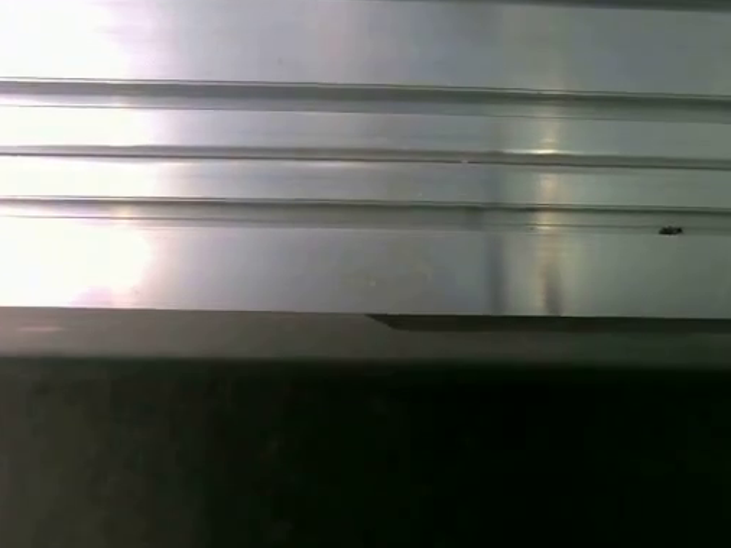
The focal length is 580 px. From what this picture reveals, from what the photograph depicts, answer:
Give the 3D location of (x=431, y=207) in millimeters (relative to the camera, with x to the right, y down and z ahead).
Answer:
(23, -24, 207)

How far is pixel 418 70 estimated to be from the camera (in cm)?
19.9

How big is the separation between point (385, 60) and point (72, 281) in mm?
133

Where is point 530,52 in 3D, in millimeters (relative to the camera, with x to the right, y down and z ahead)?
(57, -76, 201)

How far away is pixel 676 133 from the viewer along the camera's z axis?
0.676 feet

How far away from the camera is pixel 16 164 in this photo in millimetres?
198

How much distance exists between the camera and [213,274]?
7.97 inches

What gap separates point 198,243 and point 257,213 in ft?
0.077

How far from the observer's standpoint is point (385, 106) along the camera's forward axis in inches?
7.88

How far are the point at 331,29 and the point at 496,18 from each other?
0.057m

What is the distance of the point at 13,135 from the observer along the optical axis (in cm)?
19.6

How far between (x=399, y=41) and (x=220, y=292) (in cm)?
10.7

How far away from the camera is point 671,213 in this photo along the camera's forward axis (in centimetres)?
21.2

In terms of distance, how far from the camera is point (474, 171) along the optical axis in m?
0.204

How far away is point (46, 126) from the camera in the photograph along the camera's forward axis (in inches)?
7.72

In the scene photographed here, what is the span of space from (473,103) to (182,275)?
4.65 inches

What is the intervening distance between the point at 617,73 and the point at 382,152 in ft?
0.285

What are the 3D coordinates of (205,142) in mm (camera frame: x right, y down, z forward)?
(-55, -45, 199)
